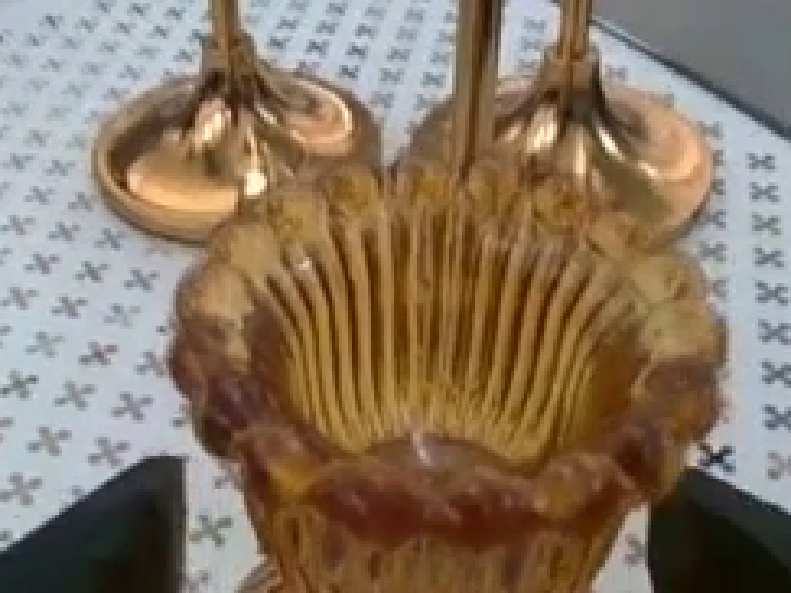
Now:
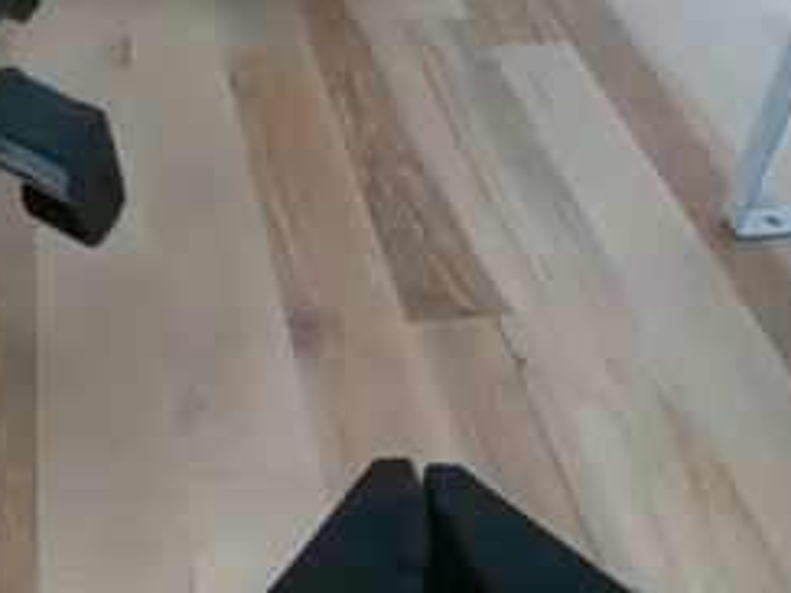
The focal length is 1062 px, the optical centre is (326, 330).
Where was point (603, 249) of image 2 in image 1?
out of view
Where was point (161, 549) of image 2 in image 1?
out of view
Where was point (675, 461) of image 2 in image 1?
out of view
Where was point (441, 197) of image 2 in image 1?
out of view
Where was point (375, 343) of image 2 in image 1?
out of view
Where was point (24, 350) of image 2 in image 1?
out of view
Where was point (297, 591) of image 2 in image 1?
on the gripper
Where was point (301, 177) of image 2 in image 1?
out of view
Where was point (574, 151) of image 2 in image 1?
out of view
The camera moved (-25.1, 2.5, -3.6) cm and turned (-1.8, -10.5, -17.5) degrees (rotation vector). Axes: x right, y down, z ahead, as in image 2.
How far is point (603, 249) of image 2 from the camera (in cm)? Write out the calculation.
In image 1: out of view, so can't triangulate
Depth by eye: about 41.4 cm
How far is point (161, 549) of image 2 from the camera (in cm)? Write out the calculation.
In image 1: out of view, so can't triangulate
Depth by eye: about 30.4 cm
